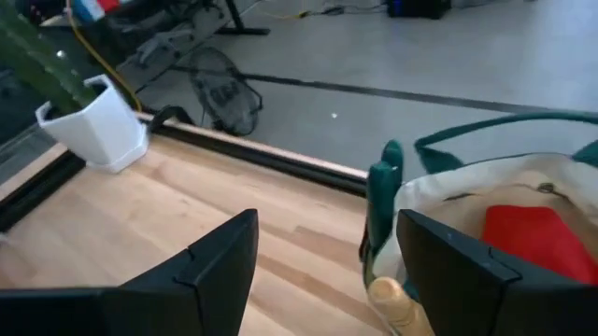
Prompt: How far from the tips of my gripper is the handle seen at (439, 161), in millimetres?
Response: about 164mm

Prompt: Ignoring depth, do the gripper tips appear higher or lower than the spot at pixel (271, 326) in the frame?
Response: higher

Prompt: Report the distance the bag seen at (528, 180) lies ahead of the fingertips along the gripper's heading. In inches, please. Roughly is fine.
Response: about 5in

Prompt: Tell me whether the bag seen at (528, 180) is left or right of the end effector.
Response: right

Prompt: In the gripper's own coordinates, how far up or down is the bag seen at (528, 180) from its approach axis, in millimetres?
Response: 37mm down

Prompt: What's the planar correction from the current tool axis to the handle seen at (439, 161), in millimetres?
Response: 96mm to the right / 24mm down

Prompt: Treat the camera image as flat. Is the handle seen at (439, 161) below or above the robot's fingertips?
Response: above

